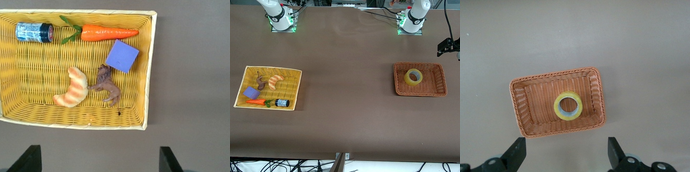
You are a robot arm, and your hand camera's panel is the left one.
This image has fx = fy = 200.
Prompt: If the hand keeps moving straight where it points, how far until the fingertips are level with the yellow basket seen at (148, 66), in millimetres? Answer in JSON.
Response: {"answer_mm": 315}

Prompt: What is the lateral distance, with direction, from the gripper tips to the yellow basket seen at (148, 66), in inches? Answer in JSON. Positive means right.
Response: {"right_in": 3.5}

